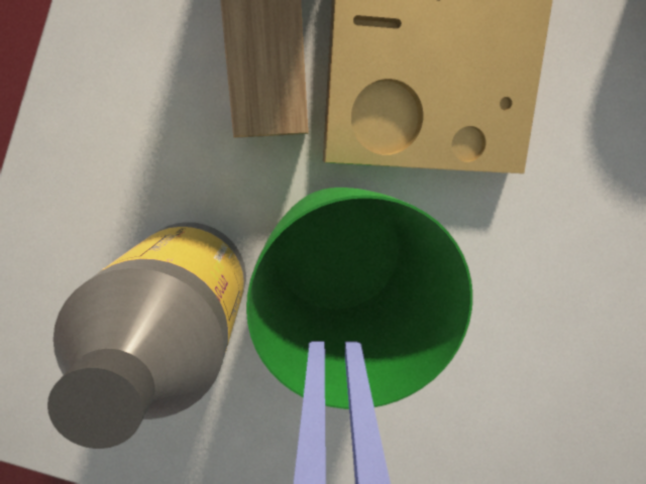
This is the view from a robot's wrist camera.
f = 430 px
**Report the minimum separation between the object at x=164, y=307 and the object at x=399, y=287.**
1.2 cm

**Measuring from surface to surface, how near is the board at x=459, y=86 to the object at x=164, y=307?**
7.6 cm

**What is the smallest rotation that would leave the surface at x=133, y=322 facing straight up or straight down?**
52 deg

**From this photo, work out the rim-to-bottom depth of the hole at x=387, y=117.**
1.0 cm

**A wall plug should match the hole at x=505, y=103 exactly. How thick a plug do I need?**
0.8 cm

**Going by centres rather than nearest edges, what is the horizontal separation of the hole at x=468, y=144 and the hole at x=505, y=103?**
3.0 cm

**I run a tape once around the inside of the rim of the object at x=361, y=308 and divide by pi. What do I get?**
9.4 cm

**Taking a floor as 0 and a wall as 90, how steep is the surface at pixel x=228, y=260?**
90 deg

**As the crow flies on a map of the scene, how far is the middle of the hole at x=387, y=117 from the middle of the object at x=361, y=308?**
8.5 cm

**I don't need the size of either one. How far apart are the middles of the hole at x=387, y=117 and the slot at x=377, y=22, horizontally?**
5.0 cm

